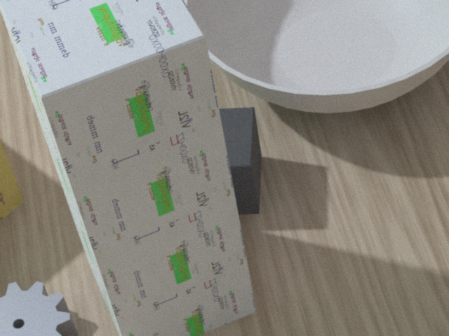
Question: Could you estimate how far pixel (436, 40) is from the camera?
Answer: ~73.1 cm.

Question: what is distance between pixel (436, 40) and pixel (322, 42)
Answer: ~7.0 cm.

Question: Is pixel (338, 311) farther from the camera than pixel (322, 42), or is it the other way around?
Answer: Pixel (322, 42).

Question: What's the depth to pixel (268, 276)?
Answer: ~65.8 cm.

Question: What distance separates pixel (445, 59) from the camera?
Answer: ~67.4 cm.

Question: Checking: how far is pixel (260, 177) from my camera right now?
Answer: ~70.0 cm.

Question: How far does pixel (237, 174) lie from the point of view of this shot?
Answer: ~66.0 cm.

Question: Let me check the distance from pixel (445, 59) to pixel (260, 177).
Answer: ~12.0 cm.

